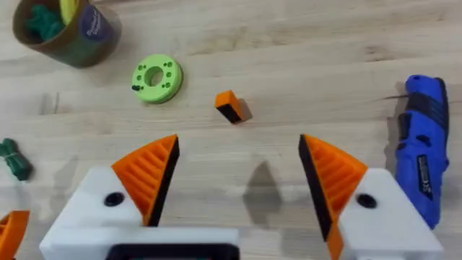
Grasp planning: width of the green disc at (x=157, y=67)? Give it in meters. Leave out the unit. 0.088
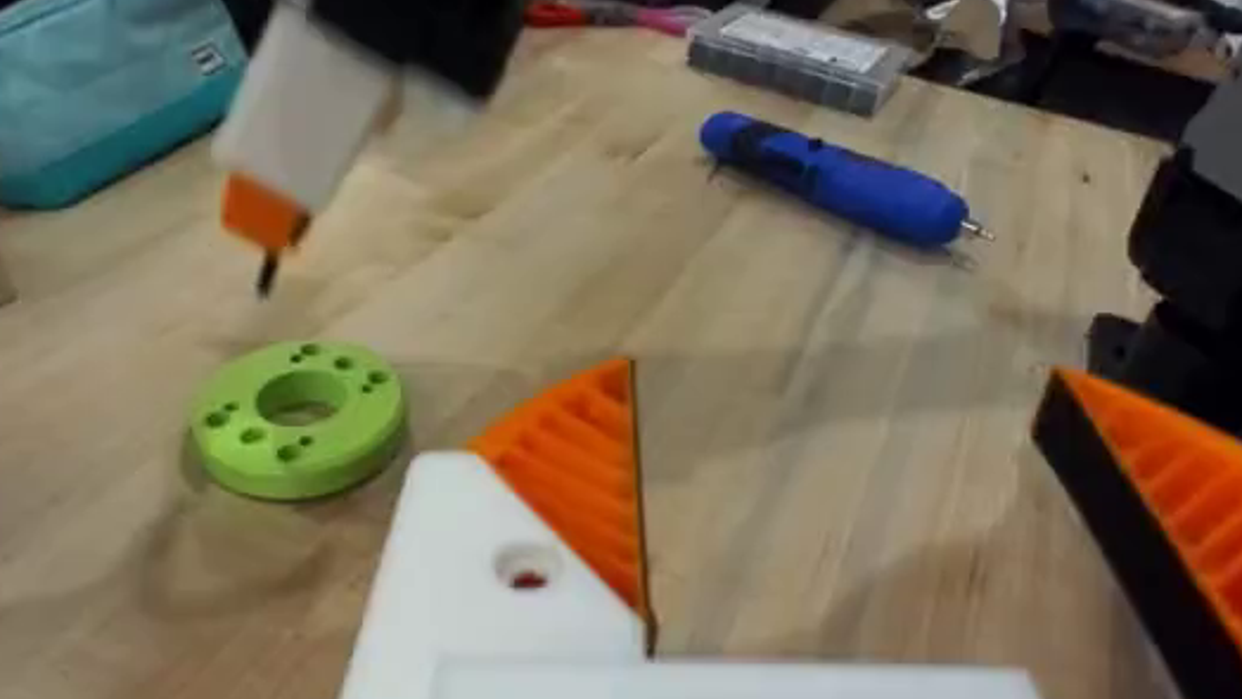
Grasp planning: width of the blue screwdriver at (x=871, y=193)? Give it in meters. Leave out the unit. 0.044
